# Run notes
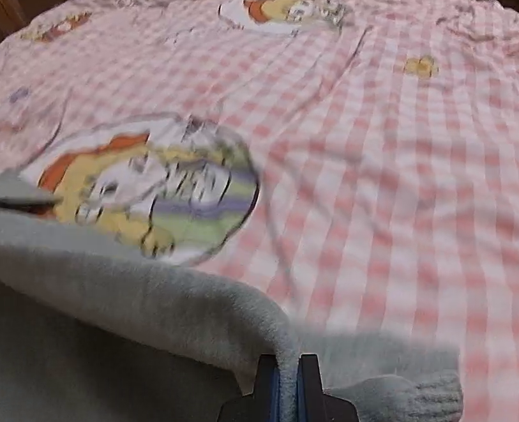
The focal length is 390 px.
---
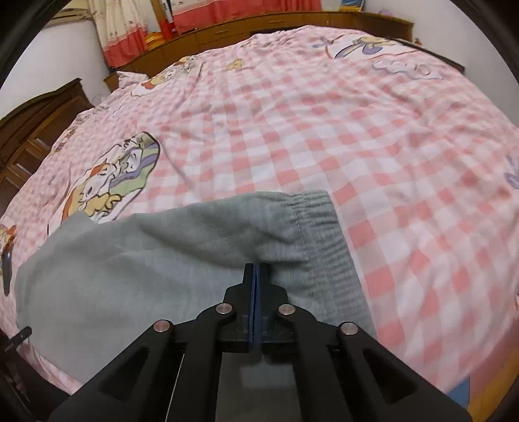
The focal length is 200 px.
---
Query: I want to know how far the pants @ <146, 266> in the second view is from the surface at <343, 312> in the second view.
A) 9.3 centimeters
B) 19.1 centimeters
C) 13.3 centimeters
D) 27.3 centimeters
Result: C)
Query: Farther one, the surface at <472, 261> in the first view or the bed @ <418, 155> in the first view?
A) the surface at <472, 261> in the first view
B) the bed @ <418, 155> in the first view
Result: B)
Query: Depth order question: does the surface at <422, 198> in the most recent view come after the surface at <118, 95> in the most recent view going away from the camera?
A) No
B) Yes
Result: A)
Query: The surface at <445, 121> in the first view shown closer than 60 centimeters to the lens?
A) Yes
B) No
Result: A)
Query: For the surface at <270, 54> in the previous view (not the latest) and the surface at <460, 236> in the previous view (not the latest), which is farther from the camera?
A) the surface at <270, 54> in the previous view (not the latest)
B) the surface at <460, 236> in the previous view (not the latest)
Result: A)
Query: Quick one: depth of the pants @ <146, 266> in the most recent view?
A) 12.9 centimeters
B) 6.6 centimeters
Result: A)
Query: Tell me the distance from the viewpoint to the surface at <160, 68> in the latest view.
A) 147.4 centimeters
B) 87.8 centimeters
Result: A)
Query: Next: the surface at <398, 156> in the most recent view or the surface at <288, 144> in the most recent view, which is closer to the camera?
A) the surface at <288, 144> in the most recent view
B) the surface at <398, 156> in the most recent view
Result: B)
